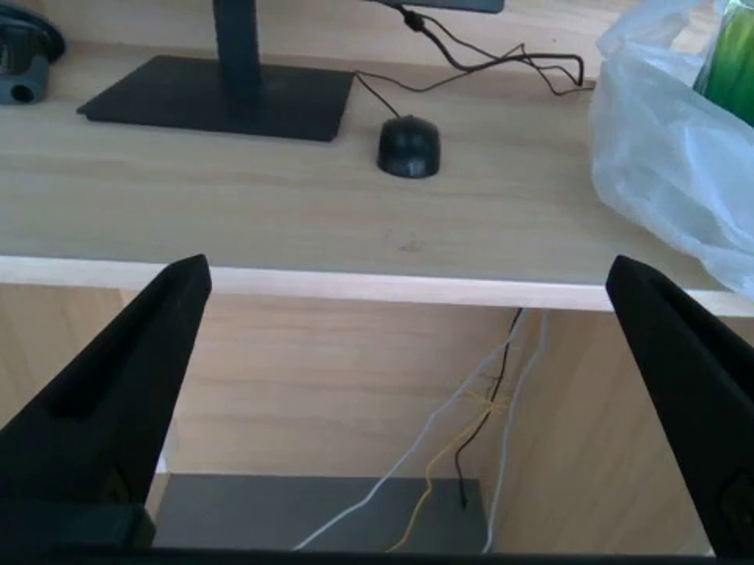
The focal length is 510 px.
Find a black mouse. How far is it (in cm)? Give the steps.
Position in the image: (409, 140)
Endpoints: (379, 144), (440, 150)
Apparent span = sqrt((440 - 379)**2 + (150 - 144)**2) = 61 px
True span ~ 4.9 cm
Distance = focal length * true span / apparent span = 510 * 4.9 / 61 = 41.0 cm
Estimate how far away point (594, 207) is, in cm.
38.3
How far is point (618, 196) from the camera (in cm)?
34.8
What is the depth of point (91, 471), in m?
0.07
